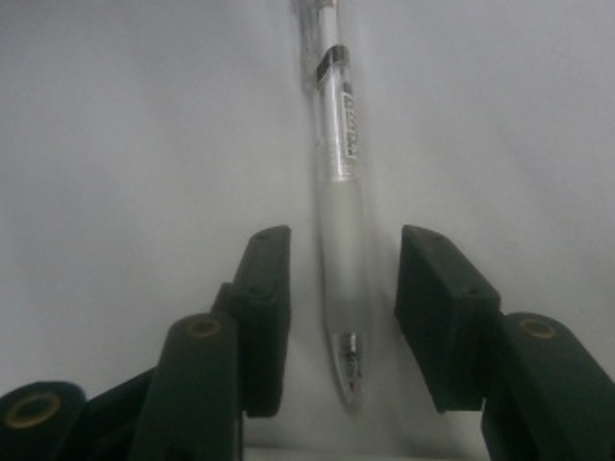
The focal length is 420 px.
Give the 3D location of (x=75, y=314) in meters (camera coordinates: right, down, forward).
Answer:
(-0.064, 0.023, 0.115)

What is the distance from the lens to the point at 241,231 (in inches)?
4.67

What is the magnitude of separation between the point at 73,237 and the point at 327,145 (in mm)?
78

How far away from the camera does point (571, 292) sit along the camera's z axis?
0.358 ft

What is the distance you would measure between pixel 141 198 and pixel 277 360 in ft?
0.239

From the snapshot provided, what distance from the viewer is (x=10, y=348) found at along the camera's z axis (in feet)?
0.371

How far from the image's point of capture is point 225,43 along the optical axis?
13.6 cm

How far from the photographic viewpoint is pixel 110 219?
122 mm

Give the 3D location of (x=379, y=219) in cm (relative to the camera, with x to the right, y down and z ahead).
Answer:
(2.0, -0.3, 11.7)

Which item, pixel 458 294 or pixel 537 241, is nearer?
pixel 458 294

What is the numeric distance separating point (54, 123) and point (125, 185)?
34mm

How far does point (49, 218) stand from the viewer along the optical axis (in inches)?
4.84

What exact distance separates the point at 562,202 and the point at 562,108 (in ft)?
0.099

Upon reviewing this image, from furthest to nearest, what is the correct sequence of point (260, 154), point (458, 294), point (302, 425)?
point (260, 154), point (302, 425), point (458, 294)

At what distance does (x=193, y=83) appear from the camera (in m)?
0.133

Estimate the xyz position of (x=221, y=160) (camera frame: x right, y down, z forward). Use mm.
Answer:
(-26, -21, 125)

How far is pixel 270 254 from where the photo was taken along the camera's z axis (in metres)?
0.084

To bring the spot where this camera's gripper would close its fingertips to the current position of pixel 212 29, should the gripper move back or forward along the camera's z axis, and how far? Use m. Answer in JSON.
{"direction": "forward", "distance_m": 0.026}

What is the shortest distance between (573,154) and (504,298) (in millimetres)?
48

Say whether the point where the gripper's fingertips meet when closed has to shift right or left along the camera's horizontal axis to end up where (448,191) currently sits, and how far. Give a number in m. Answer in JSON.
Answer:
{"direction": "right", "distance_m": 0.031}

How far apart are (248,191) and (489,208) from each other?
0.068m

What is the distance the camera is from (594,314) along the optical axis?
0.107 metres

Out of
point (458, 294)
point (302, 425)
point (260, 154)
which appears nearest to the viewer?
point (458, 294)

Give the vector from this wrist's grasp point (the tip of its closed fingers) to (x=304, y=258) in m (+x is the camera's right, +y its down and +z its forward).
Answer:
(-0.009, 0.001, 0.003)

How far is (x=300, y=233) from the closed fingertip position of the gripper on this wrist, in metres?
0.013
